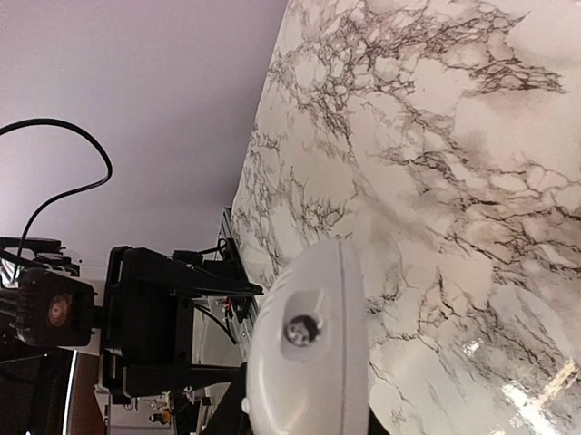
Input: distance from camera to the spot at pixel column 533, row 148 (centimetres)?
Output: approx. 12.6 cm
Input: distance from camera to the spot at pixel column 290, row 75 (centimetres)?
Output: approx. 46.0 cm
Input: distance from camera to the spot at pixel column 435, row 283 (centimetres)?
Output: approx. 18.4 cm
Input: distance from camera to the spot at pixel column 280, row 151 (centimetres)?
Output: approx. 45.9 cm
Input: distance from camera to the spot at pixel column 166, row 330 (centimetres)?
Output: approx. 19.8 cm
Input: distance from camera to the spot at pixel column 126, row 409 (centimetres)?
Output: approx. 280.2 cm
